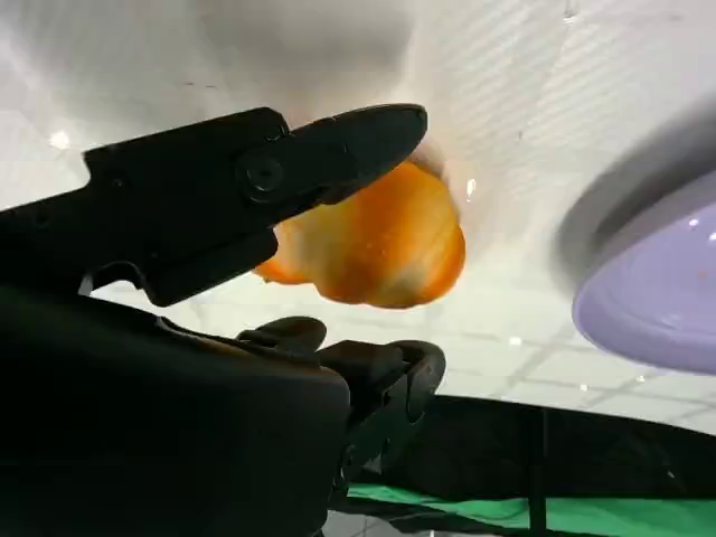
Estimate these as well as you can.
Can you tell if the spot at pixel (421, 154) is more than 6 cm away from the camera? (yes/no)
Yes
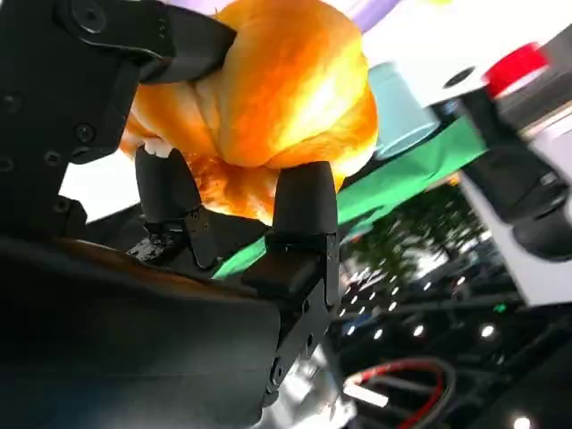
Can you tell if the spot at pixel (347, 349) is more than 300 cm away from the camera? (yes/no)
Yes
